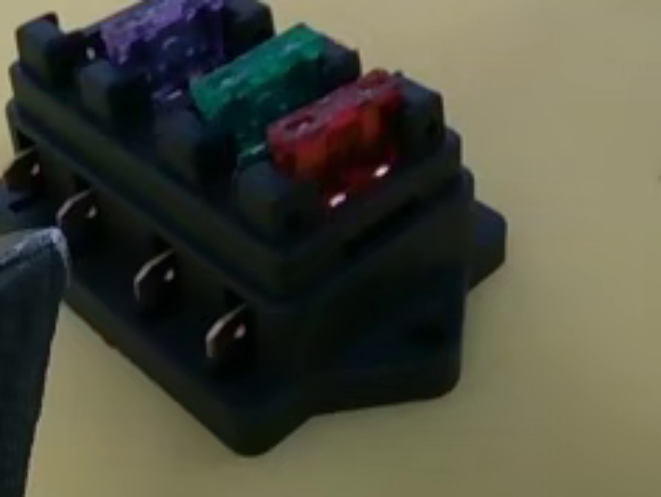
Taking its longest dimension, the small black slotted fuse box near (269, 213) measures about 7.5cm.
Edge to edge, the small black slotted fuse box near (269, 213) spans 5.1cm.
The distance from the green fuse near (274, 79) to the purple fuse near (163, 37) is 2.0cm.
